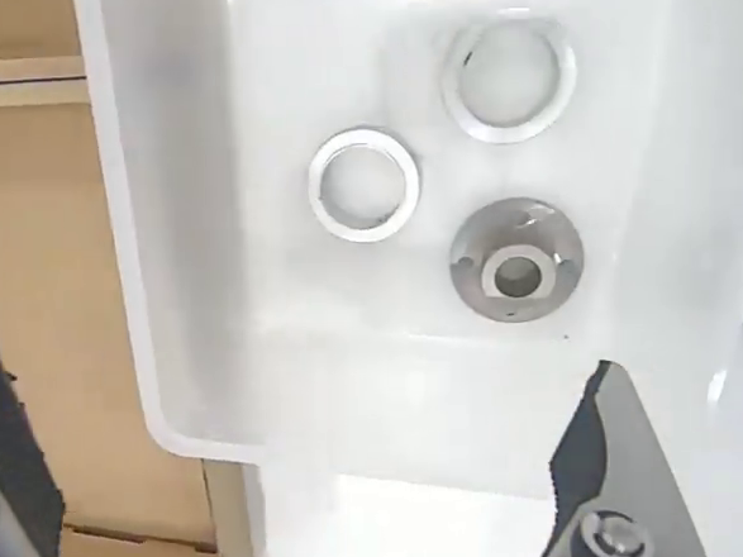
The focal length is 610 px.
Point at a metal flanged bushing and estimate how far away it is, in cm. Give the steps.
Pixel: (517, 253)
Opposite edges: (449, 260), (582, 260)
Span in the image = 582 - 449 = 133 px
Actual span ≈ 5.5 cm
Depth = focal length × actual span / span in the image = 610 × 5.5 / 133 = 25.2 cm
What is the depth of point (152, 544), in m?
0.409
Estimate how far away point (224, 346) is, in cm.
28.1
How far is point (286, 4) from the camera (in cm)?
24.7
